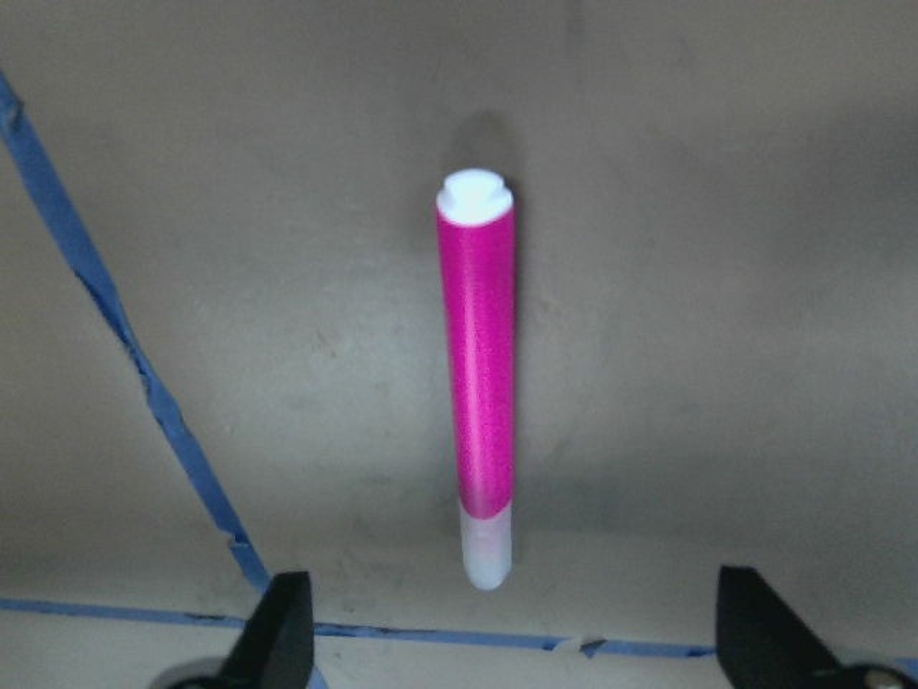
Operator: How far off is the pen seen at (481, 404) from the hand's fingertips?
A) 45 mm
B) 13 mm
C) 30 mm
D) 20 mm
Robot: A
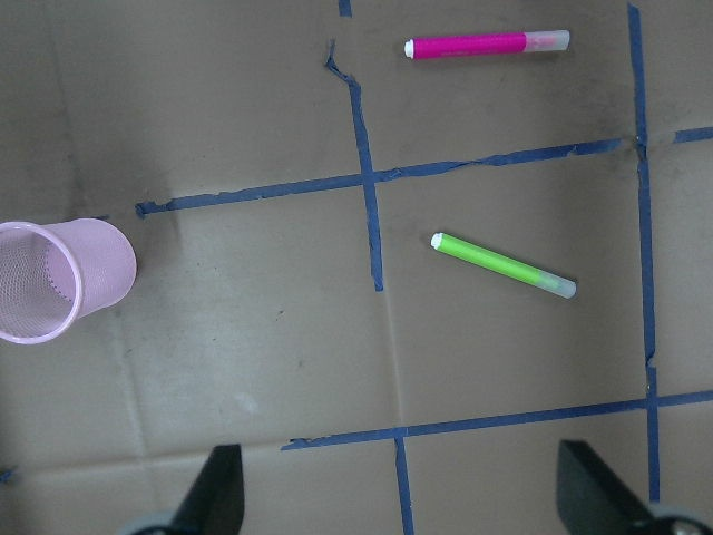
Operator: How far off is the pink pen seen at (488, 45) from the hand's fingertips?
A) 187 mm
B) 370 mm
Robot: B
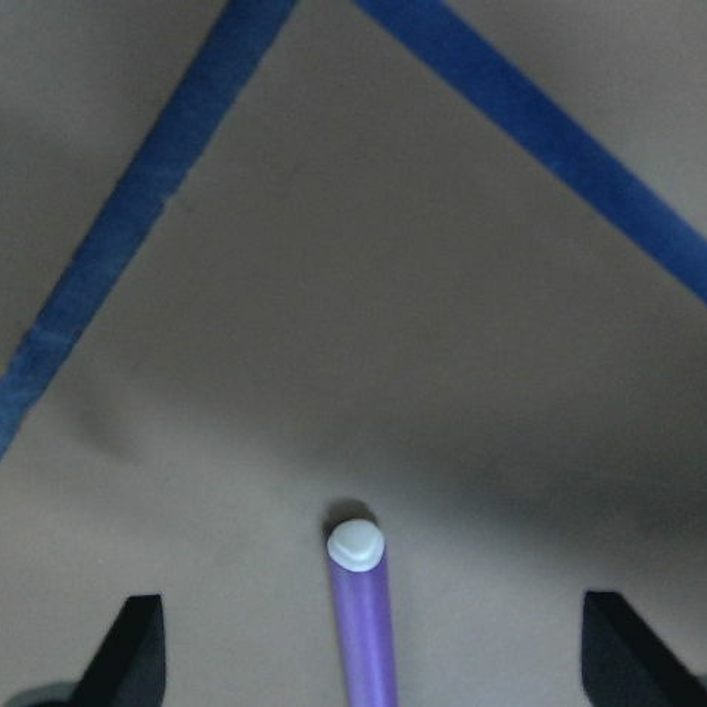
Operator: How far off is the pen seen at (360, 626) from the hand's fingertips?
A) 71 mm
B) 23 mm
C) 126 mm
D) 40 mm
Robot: D
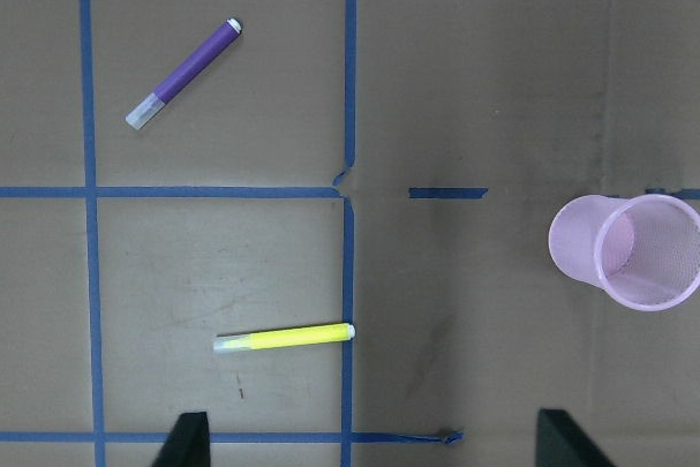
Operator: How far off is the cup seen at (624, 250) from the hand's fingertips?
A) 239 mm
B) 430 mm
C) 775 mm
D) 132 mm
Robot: B
